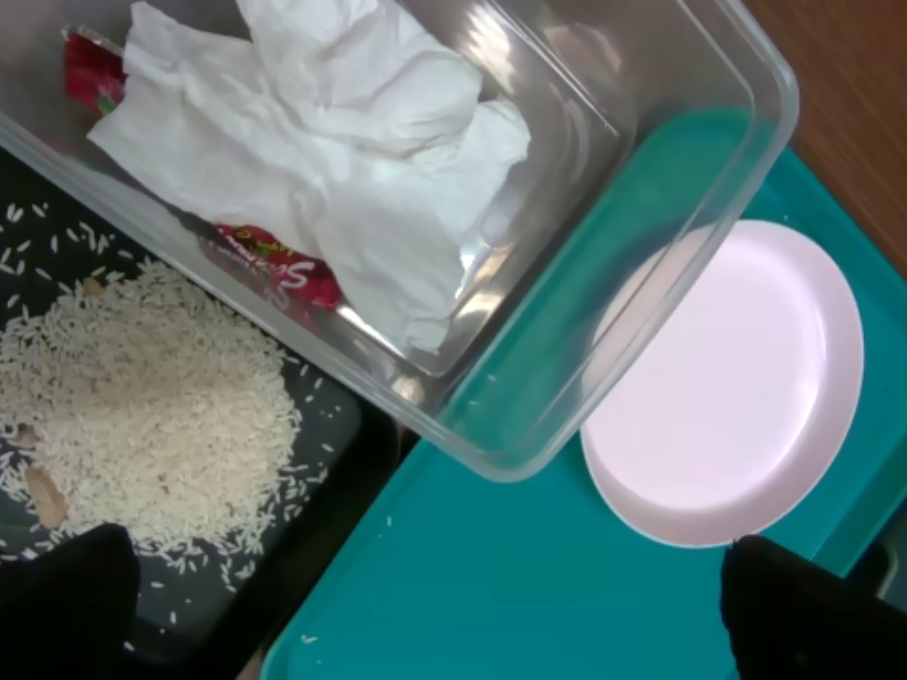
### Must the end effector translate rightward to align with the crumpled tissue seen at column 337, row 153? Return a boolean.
false

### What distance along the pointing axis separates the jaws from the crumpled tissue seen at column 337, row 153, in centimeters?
Projected onto the approach axis, the distance from the fingertips to the crumpled tissue seen at column 337, row 153 comes to 17.4 cm.

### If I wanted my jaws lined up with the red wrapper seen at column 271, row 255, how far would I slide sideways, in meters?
Laterally, the red wrapper seen at column 271, row 255 lies away from the gripper tips by 0.066 m to the left.

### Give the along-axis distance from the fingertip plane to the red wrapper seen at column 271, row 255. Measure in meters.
The red wrapper seen at column 271, row 255 lies ahead of the gripper tips, along the gripper axis, by 0.170 m.

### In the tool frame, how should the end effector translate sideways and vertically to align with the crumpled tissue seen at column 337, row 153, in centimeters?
To center the crumpled tissue seen at column 337, row 153 on the tool axis, the gripper moves 3.7 cm to the left and 3.3 cm up.

